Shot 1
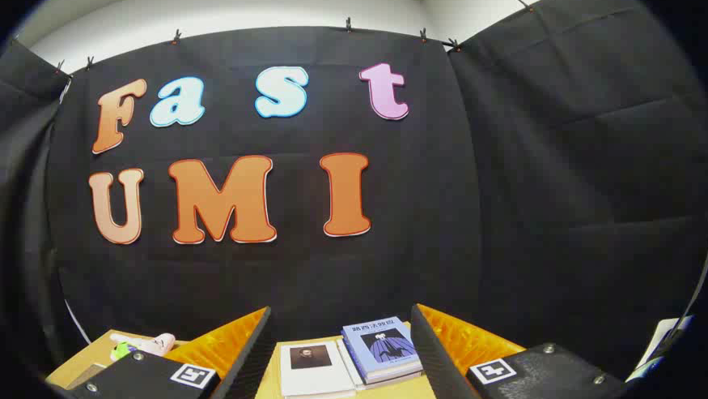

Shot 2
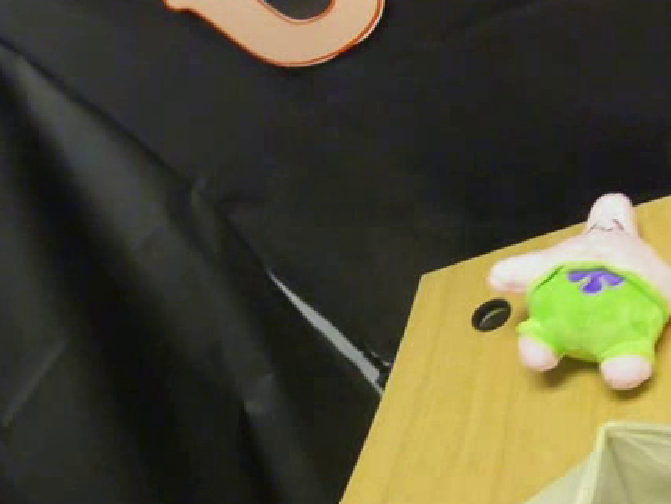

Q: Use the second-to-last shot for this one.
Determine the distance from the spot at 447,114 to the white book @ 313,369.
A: 1157 millimetres
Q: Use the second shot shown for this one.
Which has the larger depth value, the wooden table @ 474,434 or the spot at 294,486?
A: the spot at 294,486
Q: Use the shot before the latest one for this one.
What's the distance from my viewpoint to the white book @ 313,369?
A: 518 millimetres
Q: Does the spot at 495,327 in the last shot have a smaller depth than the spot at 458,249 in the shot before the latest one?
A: yep
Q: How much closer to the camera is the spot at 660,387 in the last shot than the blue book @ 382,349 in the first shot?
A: 132 millimetres
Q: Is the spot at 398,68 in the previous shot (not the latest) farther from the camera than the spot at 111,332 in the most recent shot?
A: yep
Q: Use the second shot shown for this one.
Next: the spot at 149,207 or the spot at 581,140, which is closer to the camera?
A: the spot at 581,140
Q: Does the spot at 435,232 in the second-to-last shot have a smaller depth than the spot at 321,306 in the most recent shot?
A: yep
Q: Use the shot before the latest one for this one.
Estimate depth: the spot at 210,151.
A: 823 millimetres
